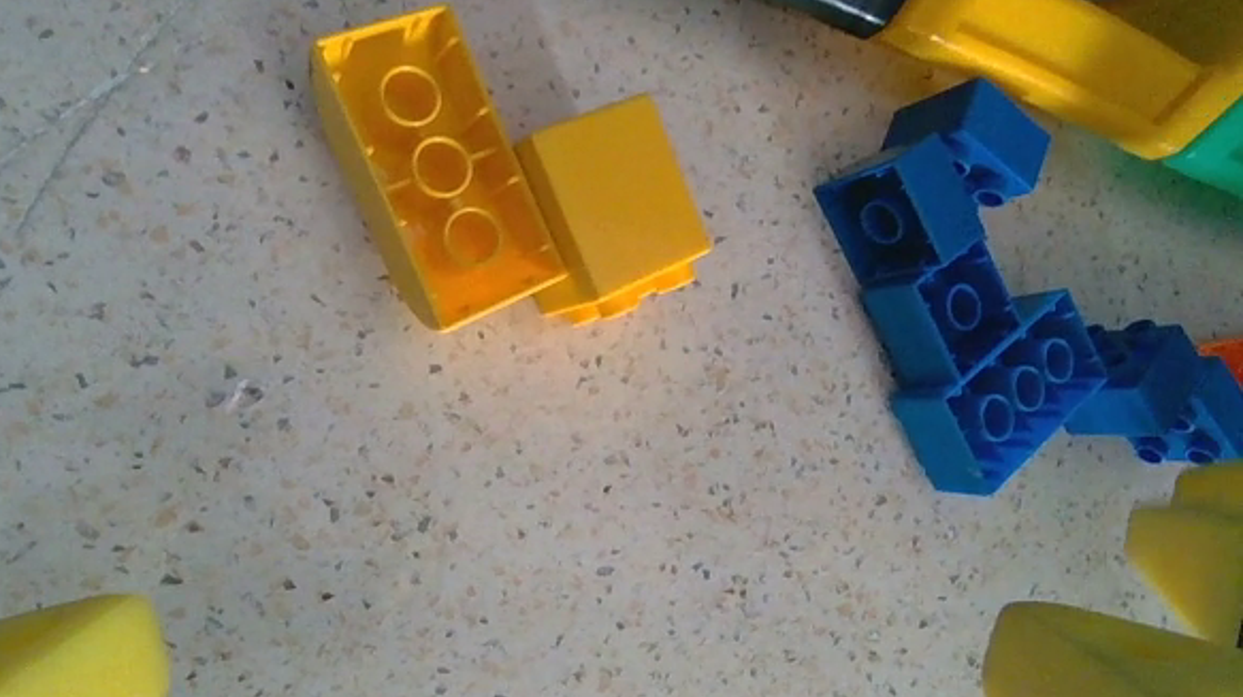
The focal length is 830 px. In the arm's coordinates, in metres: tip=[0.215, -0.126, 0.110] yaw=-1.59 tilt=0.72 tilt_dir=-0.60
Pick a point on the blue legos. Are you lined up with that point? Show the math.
Blue legos: at (954, 308)
Going straight down, the gripper lands at: (376, 538)
Offset right in the image ≈ 0.159 m
Offset up in the image ≈ 0.059 m
Image right, in the arm's axes = (cos(yaw), sin(yaw)) = (cos(-1.59), sin(-1.59)) = (-0.019, -1.000)
Image up, in the arm's axes = (-sin(yaw), cos(yaw)) = (1.000, -0.019)
Move = offset right × image right + offset up × image up = 0.159 × (-0.019, -1.000) + 0.059 × (1.000, -0.019) = (0.056, -0.160) m
Target = tip + move = (0.215, -0.126) + (0.056, -0.160) = (0.271, -0.286) m
Length of the move = √(0.056² + (-0.160)²) = 0.170 m
Lined up (within 0.02 m)? 0.170 ≥ 0.02, so no
